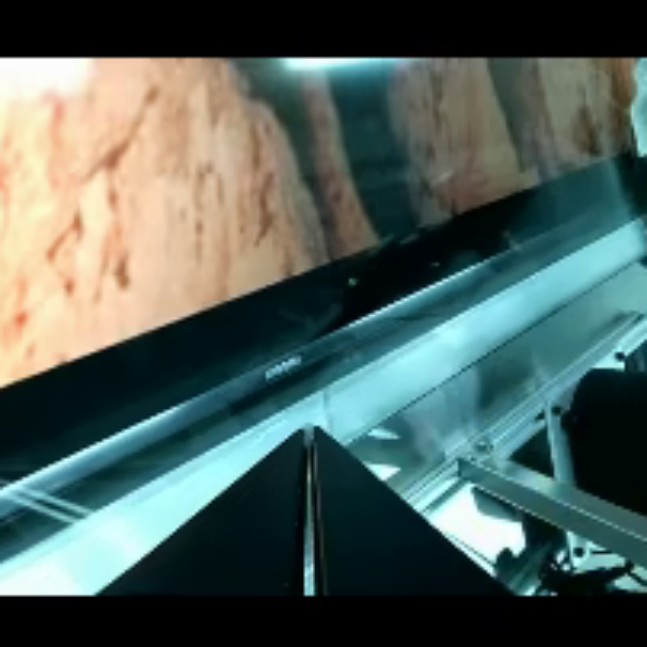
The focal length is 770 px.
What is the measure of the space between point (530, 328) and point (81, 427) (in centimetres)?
39.9

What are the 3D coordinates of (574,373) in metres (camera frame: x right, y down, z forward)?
(0.216, 0.043, 0.665)

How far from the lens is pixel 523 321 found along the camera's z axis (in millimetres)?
635

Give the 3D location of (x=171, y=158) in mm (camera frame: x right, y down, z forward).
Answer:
(-80, -86, 403)

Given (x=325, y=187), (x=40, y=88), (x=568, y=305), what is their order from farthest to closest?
(x=568, y=305) > (x=325, y=187) > (x=40, y=88)

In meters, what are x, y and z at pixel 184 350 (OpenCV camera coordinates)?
(-0.075, 0.015, 0.411)

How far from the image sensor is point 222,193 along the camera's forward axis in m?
0.428

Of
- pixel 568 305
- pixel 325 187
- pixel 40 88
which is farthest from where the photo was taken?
pixel 568 305

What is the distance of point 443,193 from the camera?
57.4 cm

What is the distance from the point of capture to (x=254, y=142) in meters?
0.443

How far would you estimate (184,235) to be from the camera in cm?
41.0

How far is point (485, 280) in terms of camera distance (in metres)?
0.618

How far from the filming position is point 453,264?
58.8 centimetres

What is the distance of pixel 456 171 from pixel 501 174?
63 millimetres

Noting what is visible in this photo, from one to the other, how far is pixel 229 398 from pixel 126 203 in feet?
0.398

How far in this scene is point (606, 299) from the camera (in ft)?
2.484

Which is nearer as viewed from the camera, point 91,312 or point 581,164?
point 91,312

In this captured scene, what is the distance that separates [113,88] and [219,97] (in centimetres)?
6.5

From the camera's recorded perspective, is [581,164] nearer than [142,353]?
No

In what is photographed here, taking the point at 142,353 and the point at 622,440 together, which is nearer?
the point at 142,353

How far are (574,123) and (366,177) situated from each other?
0.969 feet

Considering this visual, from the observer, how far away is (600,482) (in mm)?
638

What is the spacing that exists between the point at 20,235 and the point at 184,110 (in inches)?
4.50
